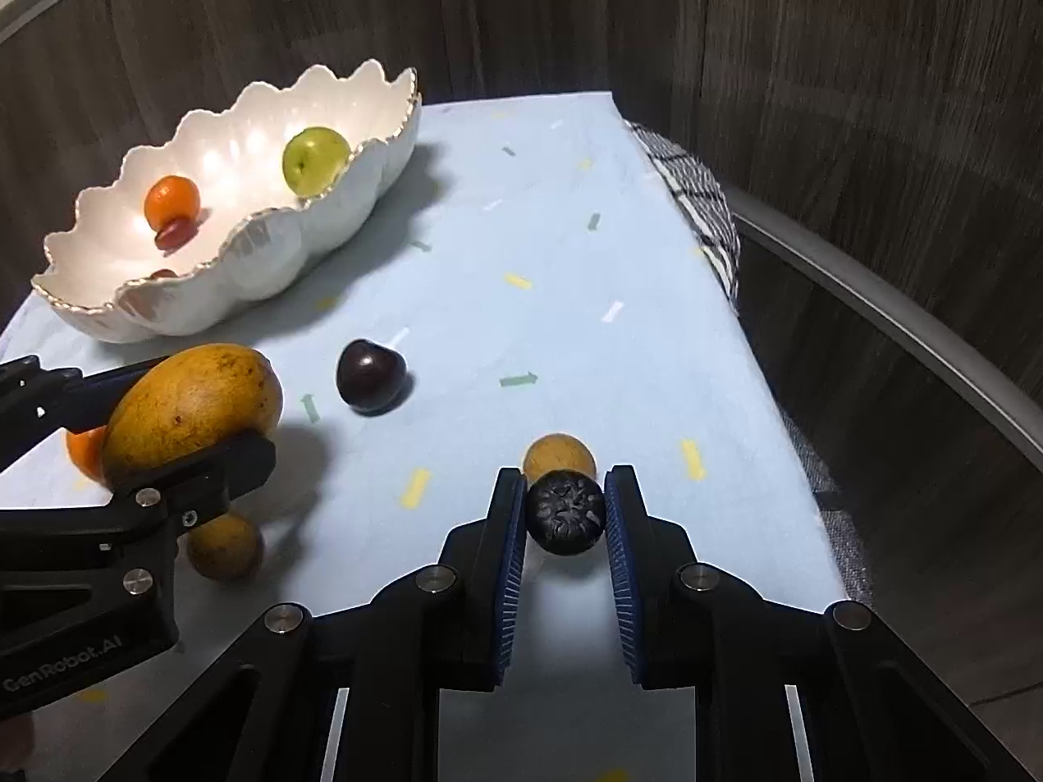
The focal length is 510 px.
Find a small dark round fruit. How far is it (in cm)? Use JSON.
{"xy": [563, 504], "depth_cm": 10.7}
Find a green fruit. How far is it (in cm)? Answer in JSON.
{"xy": [317, 153], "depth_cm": 26.8}
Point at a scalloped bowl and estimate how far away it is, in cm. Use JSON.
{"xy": [258, 237], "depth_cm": 18.0}
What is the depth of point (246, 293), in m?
0.204
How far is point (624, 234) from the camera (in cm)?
25.4
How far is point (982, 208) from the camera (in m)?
0.211
